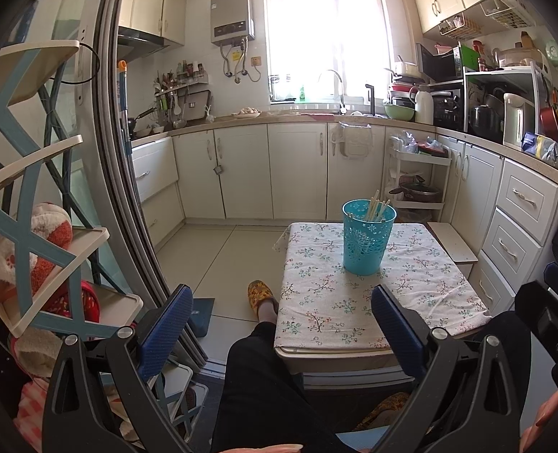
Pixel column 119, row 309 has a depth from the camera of thirty-three centimetres.
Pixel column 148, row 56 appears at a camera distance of one hundred thirty-five centimetres.
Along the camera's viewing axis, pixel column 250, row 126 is one hundred twenty-seven centimetres out.
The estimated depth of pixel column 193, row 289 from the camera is one hundred eight centimetres.
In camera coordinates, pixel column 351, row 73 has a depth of one hundred forty-seven centimetres.
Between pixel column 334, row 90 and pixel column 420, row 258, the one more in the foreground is pixel column 420, row 258.
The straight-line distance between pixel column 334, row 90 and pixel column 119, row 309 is one hundred ninety-five centimetres.
